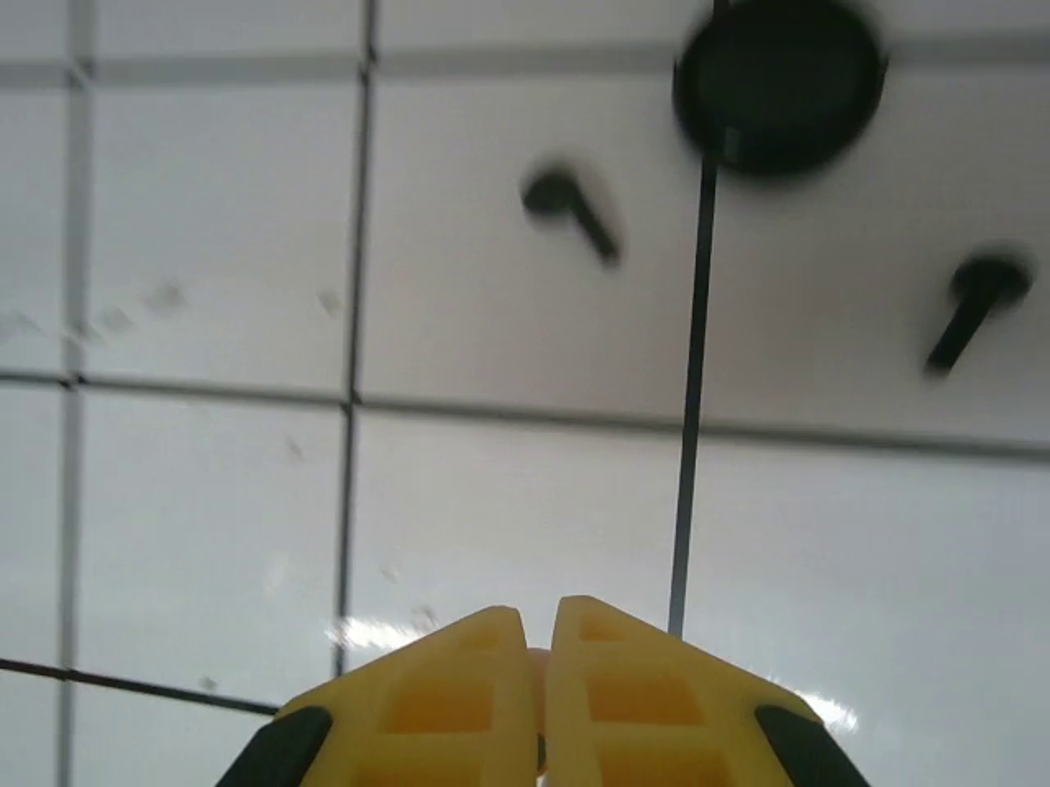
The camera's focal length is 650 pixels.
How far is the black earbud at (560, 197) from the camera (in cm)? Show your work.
True size ≈ 2.7 cm
Opposite edges: (530, 178), (610, 230)
Size in the image = √((610 − 530)² + (230 − 178)²) = 95 px
Depth = focal length × true size ÷ size in the image = 650 × 2.7 ÷ 95 = 18.5 cm
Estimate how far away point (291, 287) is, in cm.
19.7
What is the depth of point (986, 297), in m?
0.155
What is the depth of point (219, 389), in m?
0.204
